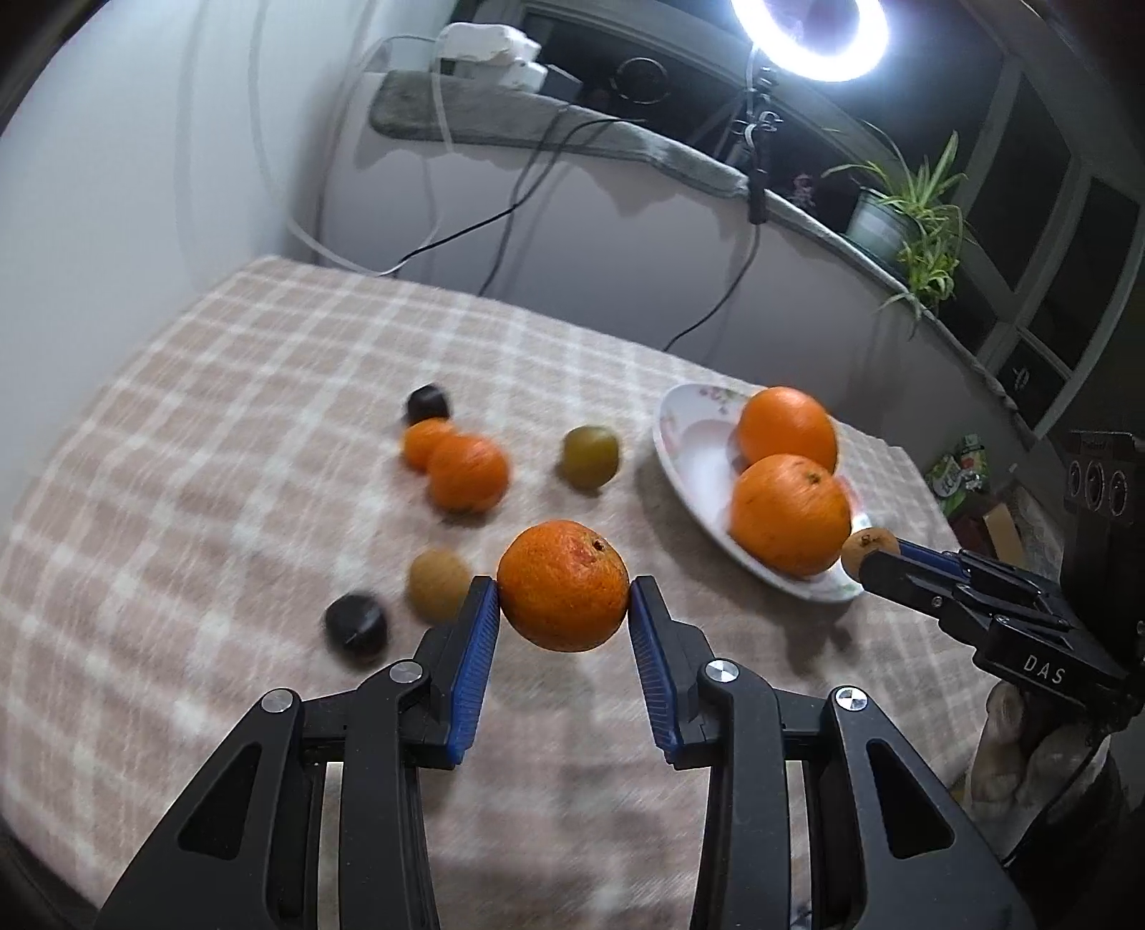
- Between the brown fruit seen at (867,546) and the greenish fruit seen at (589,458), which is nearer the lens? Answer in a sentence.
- The brown fruit is in front.
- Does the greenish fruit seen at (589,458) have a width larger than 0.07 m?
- no
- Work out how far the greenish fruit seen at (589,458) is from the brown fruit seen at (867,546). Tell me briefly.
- Around 0.142 m.
